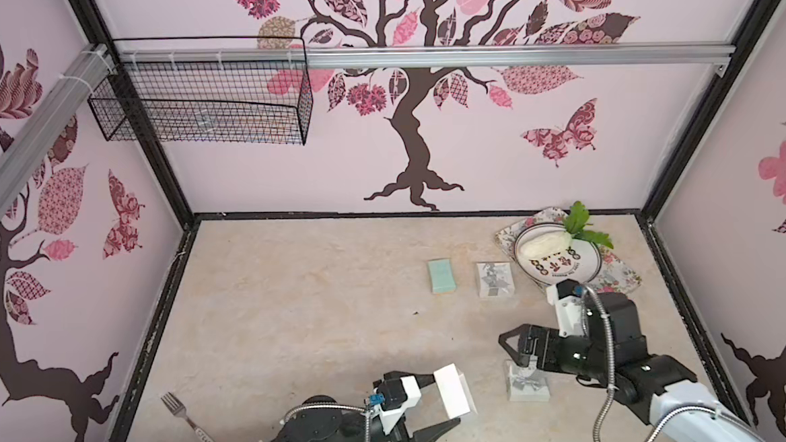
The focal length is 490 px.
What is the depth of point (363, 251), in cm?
116.6
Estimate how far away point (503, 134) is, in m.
1.12
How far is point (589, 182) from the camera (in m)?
1.22
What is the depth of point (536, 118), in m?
1.08
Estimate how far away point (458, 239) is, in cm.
118.0
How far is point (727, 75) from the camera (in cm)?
95.6
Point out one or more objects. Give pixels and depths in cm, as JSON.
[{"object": "mint green box lid", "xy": [441, 278], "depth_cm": 107.4}, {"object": "clear plastic ring bag", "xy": [495, 280], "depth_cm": 105.6}, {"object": "silver metal fork", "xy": [175, 406], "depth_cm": 91.2}, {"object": "black wire basket", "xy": [224, 90], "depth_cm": 96.9}, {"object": "white toy radish", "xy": [576, 224], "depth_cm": 116.1}, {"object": "black corner frame post", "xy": [729, 79], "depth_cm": 96.4}]
